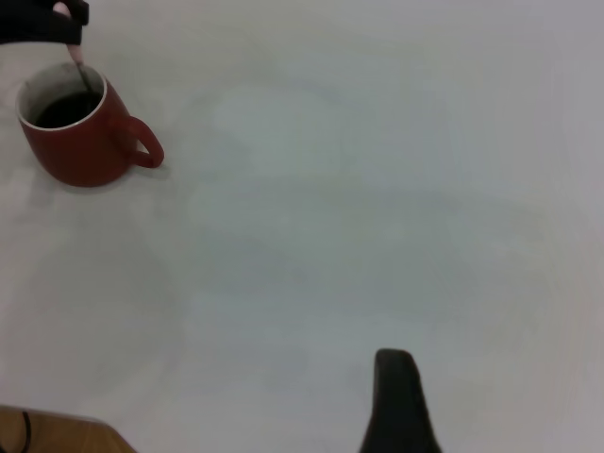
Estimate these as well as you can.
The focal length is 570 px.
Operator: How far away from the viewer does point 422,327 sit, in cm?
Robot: 50.5 cm.
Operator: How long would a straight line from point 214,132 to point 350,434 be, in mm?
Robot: They're about 336 mm apart.
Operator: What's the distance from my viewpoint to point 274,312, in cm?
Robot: Approximately 51.1 cm.
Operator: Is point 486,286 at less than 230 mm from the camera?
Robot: No
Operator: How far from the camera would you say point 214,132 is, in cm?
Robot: It's 61.5 cm away.
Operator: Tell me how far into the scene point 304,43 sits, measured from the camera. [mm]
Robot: Estimated at 684 mm.
